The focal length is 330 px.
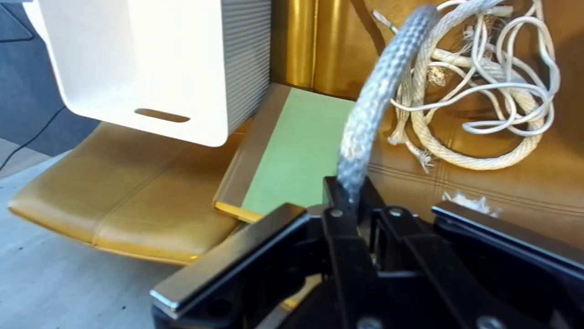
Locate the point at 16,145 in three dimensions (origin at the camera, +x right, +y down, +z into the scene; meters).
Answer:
(-1.575, -0.107, 1.922)

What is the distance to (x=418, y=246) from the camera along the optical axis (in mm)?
102

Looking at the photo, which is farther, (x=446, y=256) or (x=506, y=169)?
(x=506, y=169)

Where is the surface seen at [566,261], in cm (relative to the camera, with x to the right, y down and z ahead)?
(7.9, 2.8, 9.6)

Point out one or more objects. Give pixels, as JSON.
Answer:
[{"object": "held rope", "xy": [369, 109]}]

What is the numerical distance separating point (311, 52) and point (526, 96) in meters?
0.296

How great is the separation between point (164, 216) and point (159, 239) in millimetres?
40

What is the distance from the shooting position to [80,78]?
1.731ft

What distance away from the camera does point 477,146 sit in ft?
1.600

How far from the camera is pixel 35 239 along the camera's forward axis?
618 mm

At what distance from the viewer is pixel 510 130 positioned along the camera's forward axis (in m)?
0.458

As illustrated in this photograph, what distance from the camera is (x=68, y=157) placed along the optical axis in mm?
559

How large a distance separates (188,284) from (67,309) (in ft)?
1.855

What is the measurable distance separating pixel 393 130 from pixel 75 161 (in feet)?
1.689

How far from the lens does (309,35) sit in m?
0.497

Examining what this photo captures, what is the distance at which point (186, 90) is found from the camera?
1.981ft

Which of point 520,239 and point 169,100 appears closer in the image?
point 520,239

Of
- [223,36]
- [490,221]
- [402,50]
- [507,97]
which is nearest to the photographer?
[490,221]
